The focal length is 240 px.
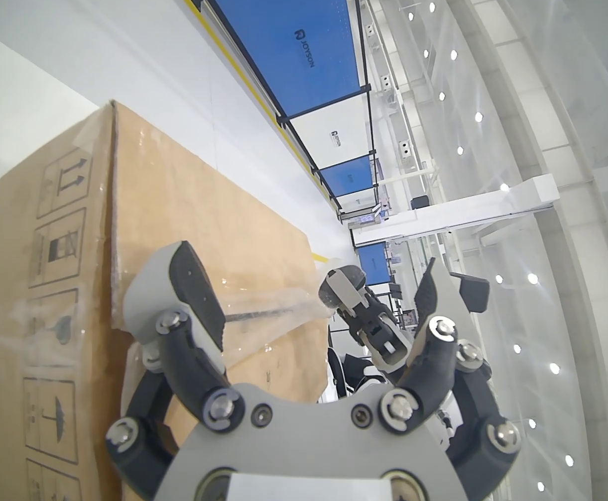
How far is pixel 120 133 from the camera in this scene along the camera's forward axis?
0.118 meters

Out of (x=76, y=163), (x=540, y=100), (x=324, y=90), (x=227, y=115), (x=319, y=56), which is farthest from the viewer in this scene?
(x=540, y=100)

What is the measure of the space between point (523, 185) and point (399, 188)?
3.489m

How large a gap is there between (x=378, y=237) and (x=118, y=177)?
7265 millimetres

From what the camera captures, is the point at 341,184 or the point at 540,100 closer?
the point at 341,184

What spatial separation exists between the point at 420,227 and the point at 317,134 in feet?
15.595

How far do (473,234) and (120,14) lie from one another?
9919 millimetres

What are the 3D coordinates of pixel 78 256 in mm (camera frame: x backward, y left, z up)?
(-105, 101, -3)

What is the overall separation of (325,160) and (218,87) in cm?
239.2

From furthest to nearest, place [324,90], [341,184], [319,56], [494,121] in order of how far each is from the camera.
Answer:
[494,121] > [341,184] > [324,90] > [319,56]

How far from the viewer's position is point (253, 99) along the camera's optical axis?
237.3 cm

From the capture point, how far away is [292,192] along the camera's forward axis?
3027mm

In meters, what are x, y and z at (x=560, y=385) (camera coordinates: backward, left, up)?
(-5.570, -6.971, -3.697)

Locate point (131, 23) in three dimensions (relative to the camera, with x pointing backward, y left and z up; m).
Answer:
(-1.062, 0.841, 1.101)

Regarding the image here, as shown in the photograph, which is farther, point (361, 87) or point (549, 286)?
point (549, 286)

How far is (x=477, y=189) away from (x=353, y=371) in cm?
859.5

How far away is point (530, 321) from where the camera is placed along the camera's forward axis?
21.429ft

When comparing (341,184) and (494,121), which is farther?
(494,121)

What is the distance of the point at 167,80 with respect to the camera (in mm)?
1260

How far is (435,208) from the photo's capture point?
6596mm

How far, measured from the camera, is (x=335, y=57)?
2205 millimetres

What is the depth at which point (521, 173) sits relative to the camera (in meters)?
6.464

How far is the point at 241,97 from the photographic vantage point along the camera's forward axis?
2.123 m
